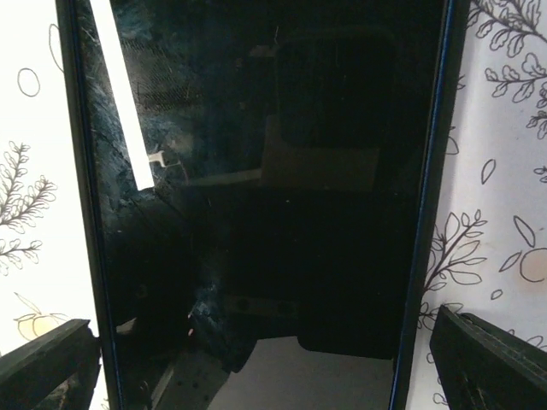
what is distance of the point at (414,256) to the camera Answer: Approximately 89 millimetres.
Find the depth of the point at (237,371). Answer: Approximately 103 millimetres.
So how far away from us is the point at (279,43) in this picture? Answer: Approximately 78 millimetres.
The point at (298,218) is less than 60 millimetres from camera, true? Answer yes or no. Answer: No.
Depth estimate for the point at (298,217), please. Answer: Approximately 88 millimetres.
